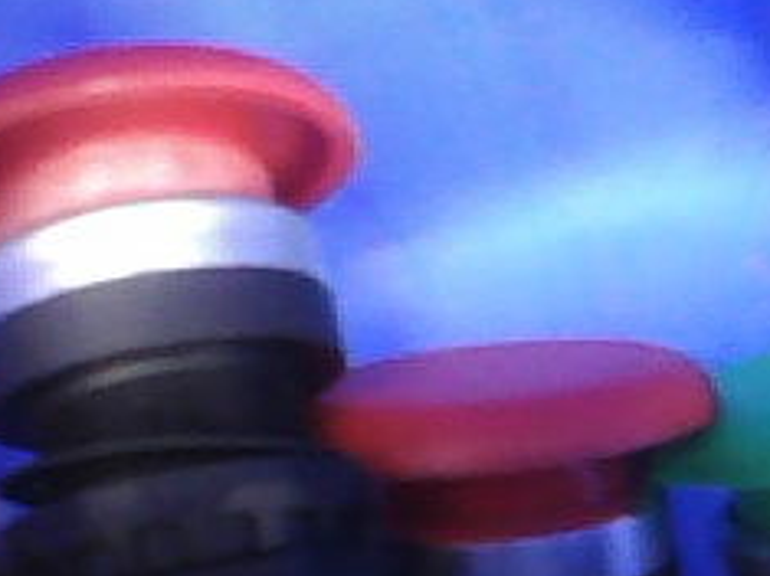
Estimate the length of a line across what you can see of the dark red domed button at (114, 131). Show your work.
True span ≈ 1.1 cm
Endpoints: (101, 51), (125, 200)
Apparent span = √((125 − 101)² + (200 − 51)²) = 151 px
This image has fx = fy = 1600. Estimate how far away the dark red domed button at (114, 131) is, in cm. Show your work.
Depth = focal length × true span ÷ apparent span = 1600 × 1.1 ÷ 151 = 11.7 cm
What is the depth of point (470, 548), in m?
0.13
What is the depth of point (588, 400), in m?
0.13
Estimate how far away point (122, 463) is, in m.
0.11
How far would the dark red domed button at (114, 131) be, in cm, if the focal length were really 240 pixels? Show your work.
Depth = focal length × true span ÷ apparent span = 240 × 1.1 ÷ 151 = 1.7 cm
